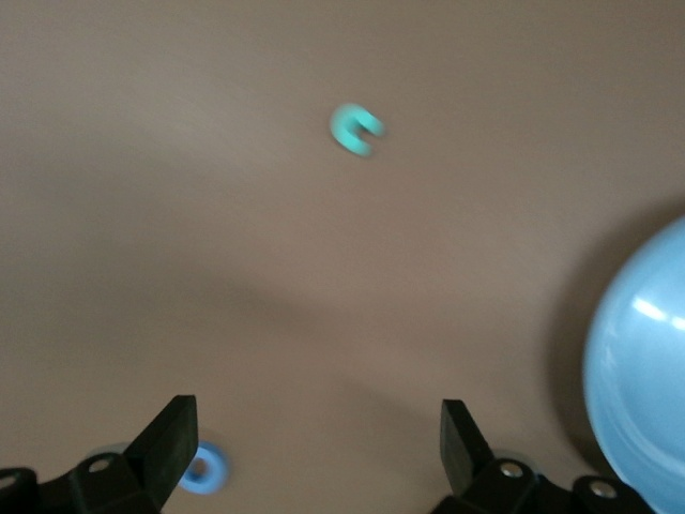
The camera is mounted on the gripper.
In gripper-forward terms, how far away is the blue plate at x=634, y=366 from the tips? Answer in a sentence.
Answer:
The approach-axis offset between the TCP and the blue plate at x=634, y=366 is 80 millimeters.
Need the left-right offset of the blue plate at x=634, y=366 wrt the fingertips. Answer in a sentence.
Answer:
The sideways correction needed to align the end effector with the blue plate at x=634, y=366 is 182 millimeters right.
